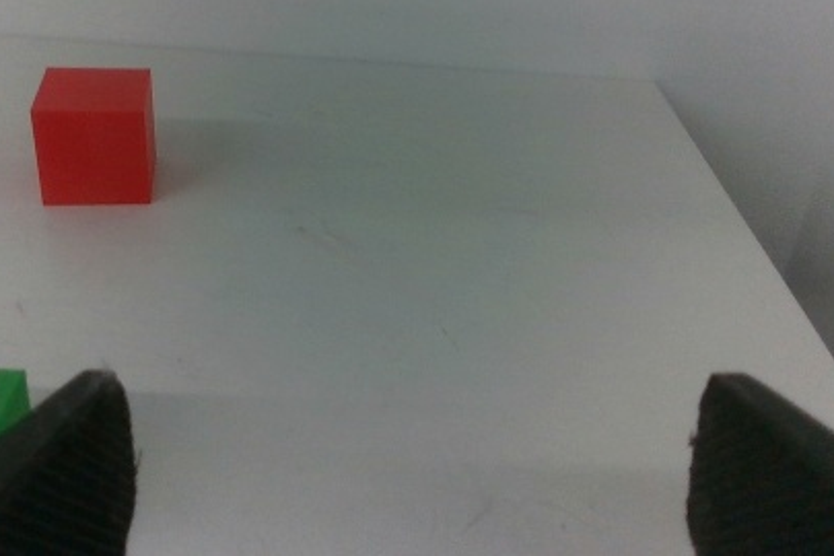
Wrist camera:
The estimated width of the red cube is 52 mm.
